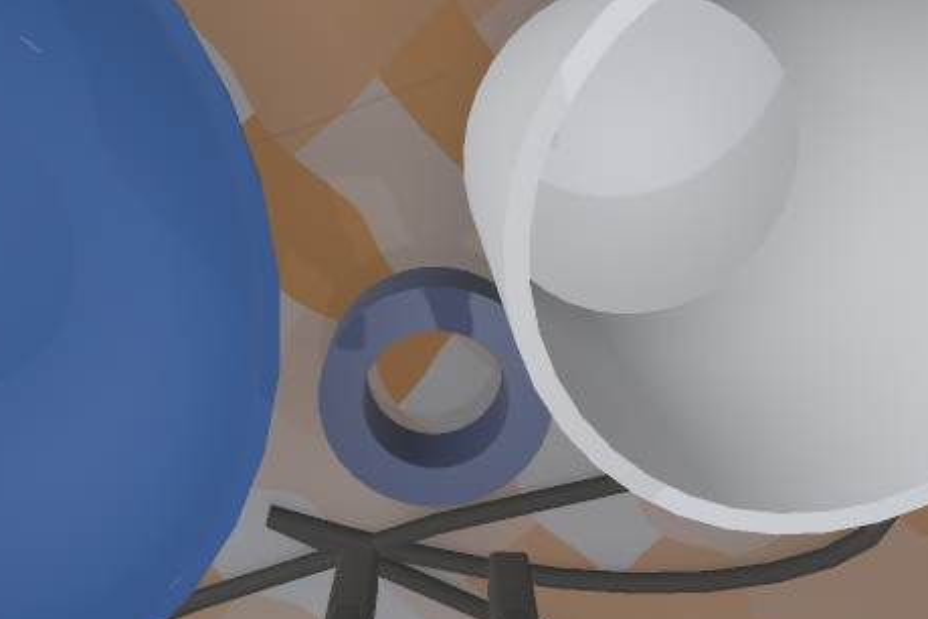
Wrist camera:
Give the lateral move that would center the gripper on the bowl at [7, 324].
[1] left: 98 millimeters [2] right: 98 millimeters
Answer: 1
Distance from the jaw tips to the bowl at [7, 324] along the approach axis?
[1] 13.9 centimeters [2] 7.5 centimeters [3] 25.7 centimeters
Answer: 2
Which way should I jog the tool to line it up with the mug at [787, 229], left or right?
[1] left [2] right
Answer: 2
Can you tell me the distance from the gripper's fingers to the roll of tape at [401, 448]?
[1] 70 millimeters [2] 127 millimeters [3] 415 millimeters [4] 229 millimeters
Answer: 1
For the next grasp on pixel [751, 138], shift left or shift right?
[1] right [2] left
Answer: 1
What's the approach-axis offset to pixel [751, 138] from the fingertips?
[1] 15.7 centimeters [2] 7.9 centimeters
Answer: 2
